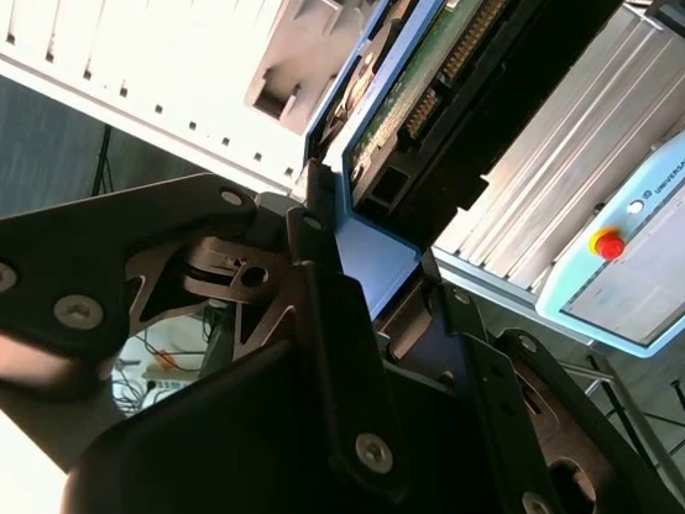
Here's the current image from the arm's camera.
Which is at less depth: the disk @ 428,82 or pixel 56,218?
Pixel 56,218 is the nearer one.
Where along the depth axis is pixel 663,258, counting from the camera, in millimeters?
Close to 605 millimeters.
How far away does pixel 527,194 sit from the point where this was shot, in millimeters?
I'd say 591 millimeters.
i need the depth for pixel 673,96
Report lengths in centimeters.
Looks like 53.1 centimeters.
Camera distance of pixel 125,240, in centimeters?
8.3 centimeters from the camera.
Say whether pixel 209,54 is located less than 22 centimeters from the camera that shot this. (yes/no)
no
